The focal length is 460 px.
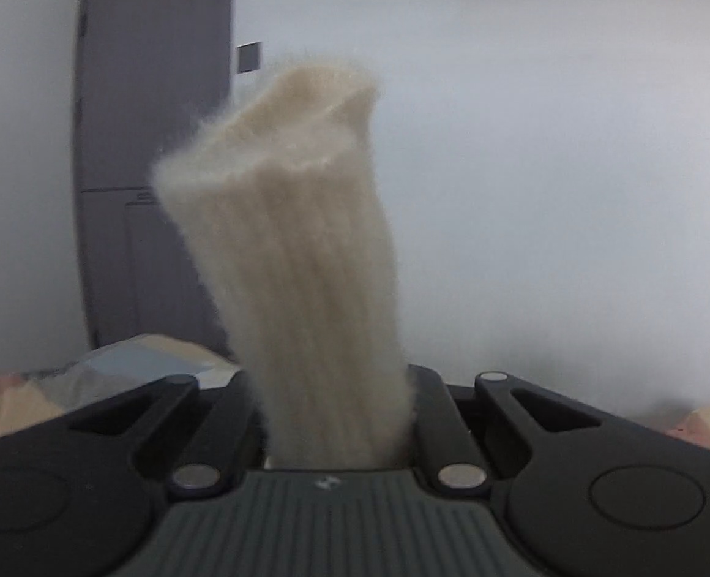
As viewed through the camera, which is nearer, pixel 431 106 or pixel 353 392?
pixel 353 392

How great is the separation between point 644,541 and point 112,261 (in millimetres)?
1902

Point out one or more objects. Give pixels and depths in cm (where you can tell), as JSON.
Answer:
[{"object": "ribbed cuff", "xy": [299, 250]}, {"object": "grey door", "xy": [152, 116], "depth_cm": 140.8}]

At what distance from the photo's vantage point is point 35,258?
154.8 centimetres

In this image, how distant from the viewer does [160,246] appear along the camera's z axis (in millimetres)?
1514

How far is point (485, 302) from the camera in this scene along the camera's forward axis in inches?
42.74

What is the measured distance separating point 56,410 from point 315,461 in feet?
2.615

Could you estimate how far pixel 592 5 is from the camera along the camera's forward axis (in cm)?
79.8

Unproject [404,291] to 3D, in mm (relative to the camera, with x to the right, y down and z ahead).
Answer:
(126, 9, 1167)

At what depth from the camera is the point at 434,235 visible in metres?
1.100

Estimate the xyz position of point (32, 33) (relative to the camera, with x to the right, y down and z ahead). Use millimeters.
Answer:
(-1342, -1021, 1318)

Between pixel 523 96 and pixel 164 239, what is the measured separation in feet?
4.034

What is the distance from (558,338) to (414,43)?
0.801m

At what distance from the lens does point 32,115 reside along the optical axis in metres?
1.423

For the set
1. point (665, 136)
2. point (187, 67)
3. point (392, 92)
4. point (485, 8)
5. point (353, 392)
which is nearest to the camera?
point (353, 392)

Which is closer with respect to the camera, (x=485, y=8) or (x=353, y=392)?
(x=353, y=392)

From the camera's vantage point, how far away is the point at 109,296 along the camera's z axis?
5.605 feet

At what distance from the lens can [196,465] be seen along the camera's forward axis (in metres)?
0.061
